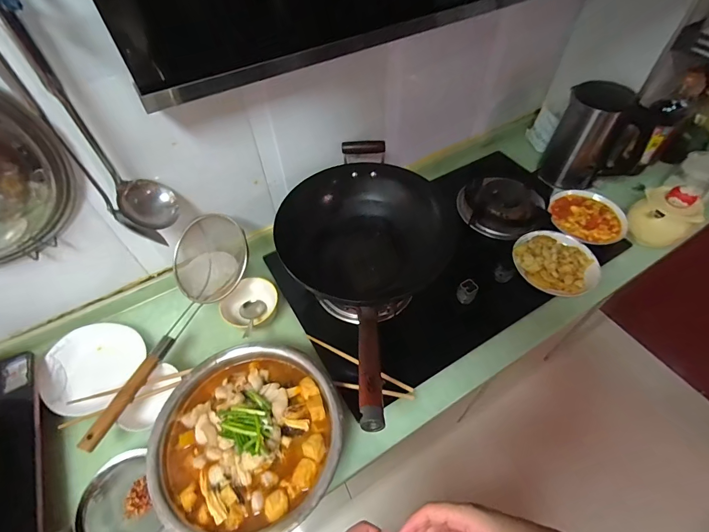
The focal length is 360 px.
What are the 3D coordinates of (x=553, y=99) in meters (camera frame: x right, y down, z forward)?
(0.581, -0.488, 1.053)

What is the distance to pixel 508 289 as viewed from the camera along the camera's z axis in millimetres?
787

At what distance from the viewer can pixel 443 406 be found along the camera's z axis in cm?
63.2

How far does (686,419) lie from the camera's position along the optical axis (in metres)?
1.578

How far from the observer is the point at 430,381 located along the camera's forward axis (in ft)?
2.235

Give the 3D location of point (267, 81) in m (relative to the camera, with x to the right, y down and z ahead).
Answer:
(-0.155, -0.330, 0.644)

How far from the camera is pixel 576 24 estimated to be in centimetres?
92.9

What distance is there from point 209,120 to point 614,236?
907mm

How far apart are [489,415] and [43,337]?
1.461m

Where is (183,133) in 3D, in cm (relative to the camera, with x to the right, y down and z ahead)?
(-29.1, -22.5, 61.3)

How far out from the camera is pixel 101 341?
0.734m

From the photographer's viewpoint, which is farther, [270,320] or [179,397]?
[270,320]

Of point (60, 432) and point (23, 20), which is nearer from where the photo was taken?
point (23, 20)

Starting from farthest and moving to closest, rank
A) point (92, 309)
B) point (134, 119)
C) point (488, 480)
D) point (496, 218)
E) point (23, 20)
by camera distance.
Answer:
1. point (488, 480)
2. point (496, 218)
3. point (92, 309)
4. point (134, 119)
5. point (23, 20)

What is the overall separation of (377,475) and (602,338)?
1.221m

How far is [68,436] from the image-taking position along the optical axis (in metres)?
0.626

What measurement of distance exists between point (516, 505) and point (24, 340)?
164.6cm

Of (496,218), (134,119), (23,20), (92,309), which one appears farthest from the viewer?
(496,218)

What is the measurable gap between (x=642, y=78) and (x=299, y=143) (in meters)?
0.862

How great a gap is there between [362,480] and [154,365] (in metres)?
1.133

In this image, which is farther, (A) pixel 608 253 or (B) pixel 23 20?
(A) pixel 608 253

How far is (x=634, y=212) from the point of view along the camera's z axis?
2.740 feet

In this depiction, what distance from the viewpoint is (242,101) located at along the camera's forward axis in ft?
2.097
